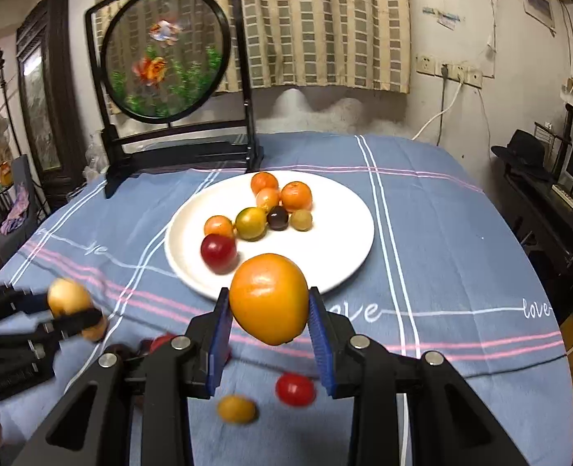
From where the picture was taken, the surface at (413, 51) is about 74.4 centimeters away.
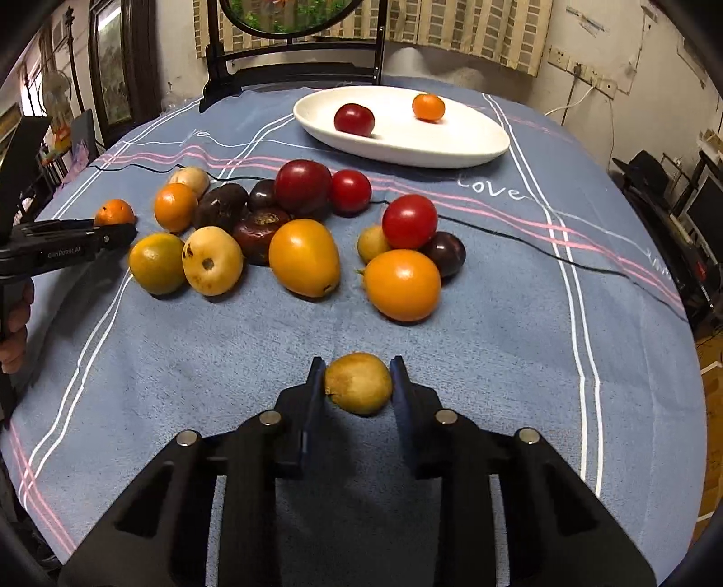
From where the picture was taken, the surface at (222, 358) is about 12.6 centimeters away.
